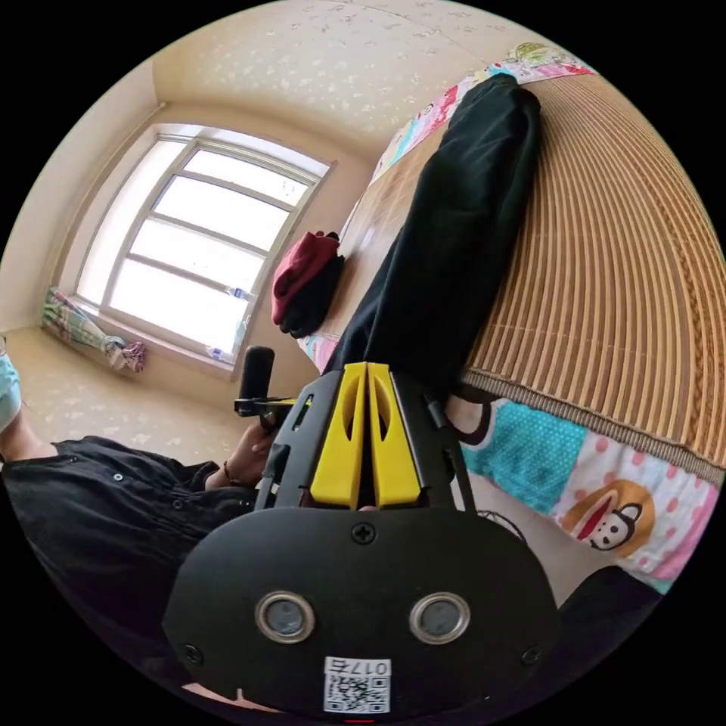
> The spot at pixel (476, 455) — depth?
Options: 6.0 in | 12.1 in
6.0 in
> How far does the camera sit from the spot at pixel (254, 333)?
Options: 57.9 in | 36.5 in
57.9 in
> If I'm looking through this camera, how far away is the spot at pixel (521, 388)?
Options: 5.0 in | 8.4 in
5.0 in
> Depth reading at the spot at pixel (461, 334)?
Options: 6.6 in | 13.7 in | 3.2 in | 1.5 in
6.6 in
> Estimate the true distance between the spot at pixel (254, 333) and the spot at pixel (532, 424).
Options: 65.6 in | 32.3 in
65.6 in
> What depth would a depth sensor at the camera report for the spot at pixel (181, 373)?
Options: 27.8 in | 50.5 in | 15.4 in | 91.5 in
50.5 in
